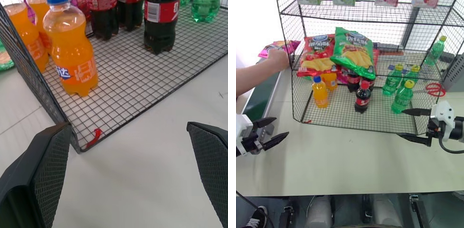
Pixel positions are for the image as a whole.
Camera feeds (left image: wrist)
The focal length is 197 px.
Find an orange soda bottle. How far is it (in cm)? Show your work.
Position in the image: (71, 48)
Opposite edges: (51, 45), (86, 37)
Apparent span = sqrt((86 - 51)^2 + (45 - 37)^2) = 36 px
Actual span ≈ 4.9 cm
Depth = focal length * actual span / apparent span = 197 * 4.9 / 36 = 26.8 cm
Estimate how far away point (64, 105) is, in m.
0.318
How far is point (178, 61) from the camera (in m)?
0.361
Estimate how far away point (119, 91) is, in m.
0.325
